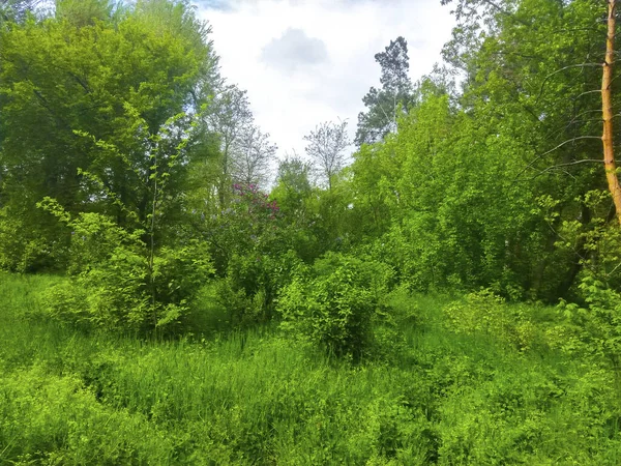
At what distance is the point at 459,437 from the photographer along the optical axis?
9.57 ft

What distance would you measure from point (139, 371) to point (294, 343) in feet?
6.39

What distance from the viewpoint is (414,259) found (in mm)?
10094

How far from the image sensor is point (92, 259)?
626 cm

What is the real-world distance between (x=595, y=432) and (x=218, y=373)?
137 inches

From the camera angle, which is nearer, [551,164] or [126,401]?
[126,401]

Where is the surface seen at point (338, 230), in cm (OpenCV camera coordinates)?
(84, -8, 1073)

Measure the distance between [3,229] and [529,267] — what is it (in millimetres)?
15025

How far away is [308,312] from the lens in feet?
17.2

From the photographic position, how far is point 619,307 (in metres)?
4.07

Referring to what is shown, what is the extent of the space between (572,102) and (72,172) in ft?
51.3

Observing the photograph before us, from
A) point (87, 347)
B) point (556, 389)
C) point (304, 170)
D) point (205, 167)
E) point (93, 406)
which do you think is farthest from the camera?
point (304, 170)

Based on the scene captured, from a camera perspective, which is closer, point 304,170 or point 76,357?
point 76,357

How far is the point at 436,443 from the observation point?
303 centimetres

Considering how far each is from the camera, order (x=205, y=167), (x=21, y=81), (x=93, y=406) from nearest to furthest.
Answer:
(x=93, y=406)
(x=21, y=81)
(x=205, y=167)

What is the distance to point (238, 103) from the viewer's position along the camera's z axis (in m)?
23.5

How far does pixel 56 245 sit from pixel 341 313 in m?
9.63

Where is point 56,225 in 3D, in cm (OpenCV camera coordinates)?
(-797, -24, 1145)

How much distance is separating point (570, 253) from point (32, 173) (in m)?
17.3

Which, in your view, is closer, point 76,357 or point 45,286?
point 76,357

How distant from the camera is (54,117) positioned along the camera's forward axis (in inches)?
454

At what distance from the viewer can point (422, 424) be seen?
313cm

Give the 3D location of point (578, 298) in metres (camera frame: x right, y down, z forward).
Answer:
(8.26, 2.03, 11.27)
